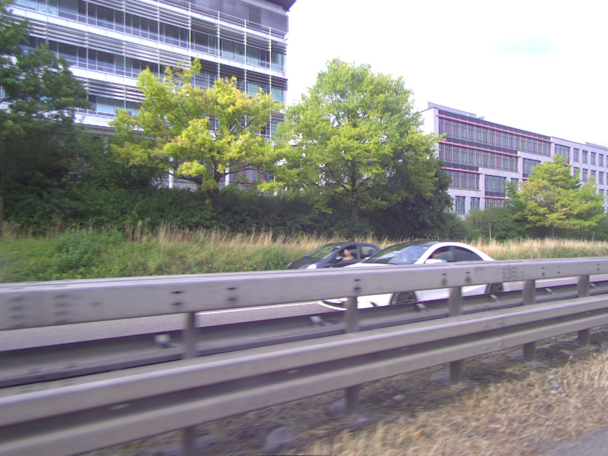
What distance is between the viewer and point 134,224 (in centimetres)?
1980

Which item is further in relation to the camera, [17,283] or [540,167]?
[540,167]

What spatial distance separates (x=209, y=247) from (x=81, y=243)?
4.80 m

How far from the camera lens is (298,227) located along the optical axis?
24601 mm

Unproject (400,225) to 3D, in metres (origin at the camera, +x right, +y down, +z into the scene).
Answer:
(8.20, -0.20, 32.13)

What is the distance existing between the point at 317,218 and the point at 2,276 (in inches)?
692

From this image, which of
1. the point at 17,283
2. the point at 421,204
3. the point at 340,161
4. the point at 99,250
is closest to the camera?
the point at 17,283

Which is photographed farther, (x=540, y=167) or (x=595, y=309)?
(x=540, y=167)

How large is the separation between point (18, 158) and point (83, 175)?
174 inches

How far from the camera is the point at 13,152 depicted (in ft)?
52.5

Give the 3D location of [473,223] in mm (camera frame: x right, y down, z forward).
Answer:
(18817, -502, 41913)

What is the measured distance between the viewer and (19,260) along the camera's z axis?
1220 centimetres

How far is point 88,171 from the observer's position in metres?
22.0

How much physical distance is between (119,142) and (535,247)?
100ft

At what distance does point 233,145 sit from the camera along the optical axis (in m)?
19.1

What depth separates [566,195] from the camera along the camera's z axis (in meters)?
40.5

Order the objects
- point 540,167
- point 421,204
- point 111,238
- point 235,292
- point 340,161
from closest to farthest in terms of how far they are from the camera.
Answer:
point 235,292
point 111,238
point 340,161
point 421,204
point 540,167

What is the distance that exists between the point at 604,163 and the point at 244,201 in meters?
87.4

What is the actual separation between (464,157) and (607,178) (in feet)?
155

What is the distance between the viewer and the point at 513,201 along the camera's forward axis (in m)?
44.1

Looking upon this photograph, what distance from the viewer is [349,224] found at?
27.0 meters

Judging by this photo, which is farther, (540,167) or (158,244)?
(540,167)

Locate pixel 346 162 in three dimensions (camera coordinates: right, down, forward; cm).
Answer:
(299, -449, 2658)
